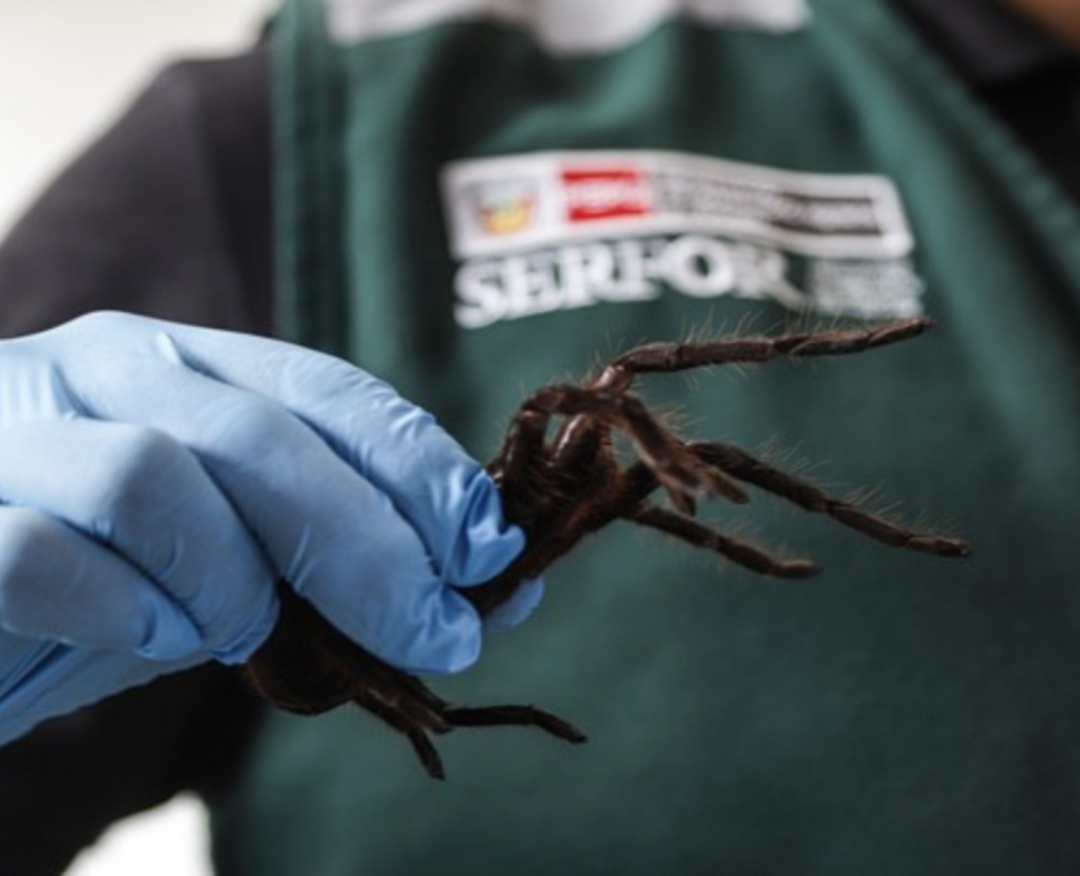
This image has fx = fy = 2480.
In this picture, how far from the camera is the tarantula?
0.405 m.
Can you tell how far the white logo patch at x=670, y=235 is from the camera?
0.555 m.
Can u tell how long the white logo patch at x=670, y=235 is
0.104 m.
Any idea how far the white logo patch at x=670, y=235 is from the tarantula at x=572, y=511?
0.163 m.
